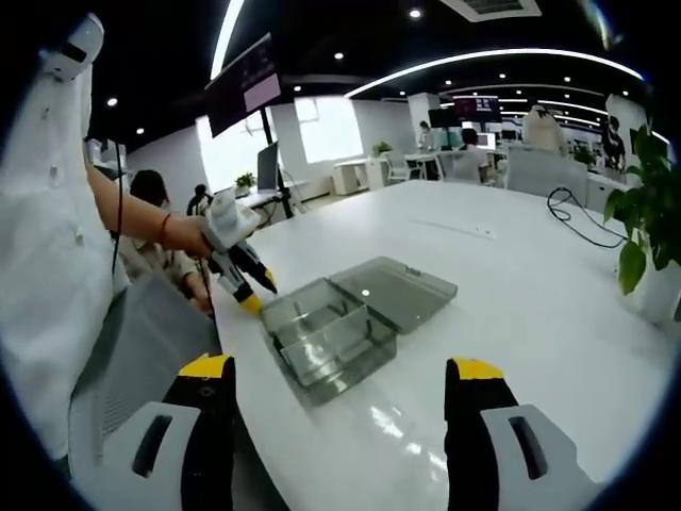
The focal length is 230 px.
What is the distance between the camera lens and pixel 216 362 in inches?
5.00

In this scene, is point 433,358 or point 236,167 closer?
point 433,358

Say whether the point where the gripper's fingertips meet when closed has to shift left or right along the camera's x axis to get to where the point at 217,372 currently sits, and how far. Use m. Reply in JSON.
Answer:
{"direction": "left", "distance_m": 0.084}

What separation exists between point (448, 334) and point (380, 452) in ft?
0.534

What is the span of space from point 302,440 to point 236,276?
0.244 m

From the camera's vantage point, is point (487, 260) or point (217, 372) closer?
point (217, 372)

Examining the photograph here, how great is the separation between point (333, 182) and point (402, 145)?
2.506 metres

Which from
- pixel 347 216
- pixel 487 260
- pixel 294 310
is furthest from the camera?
pixel 347 216

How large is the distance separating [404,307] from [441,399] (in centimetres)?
12.8

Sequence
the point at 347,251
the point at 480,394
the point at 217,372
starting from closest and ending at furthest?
the point at 480,394 < the point at 217,372 < the point at 347,251

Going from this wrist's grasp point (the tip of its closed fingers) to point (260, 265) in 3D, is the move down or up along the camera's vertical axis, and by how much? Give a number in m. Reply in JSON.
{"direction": "up", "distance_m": 0.053}

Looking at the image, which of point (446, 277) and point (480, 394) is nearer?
point (480, 394)

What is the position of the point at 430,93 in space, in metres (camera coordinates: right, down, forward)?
(2.211, -4.169, 4.137)

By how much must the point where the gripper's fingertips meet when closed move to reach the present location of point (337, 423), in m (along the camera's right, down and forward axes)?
(-0.007, 0.095, 0.051)

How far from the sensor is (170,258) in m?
0.811

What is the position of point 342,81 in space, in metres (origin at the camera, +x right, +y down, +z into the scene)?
(0.015, -3.937, 3.802)

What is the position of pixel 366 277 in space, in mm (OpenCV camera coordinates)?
(40, 26, 356)

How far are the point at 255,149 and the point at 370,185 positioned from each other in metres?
2.586

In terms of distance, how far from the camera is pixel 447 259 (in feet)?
1.318

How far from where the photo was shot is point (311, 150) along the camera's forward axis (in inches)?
188.40

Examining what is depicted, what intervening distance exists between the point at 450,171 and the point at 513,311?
211.0 centimetres

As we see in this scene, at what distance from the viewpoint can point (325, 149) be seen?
16.123 feet

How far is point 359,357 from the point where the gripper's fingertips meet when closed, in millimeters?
75

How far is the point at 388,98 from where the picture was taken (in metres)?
5.095

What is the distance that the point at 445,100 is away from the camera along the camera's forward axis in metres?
4.433

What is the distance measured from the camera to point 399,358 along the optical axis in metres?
0.236

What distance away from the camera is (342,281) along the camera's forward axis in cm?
35.1
